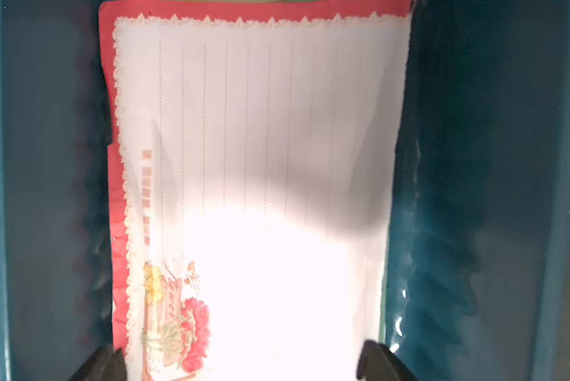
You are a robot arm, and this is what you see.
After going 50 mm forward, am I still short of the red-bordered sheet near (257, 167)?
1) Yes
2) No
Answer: 1
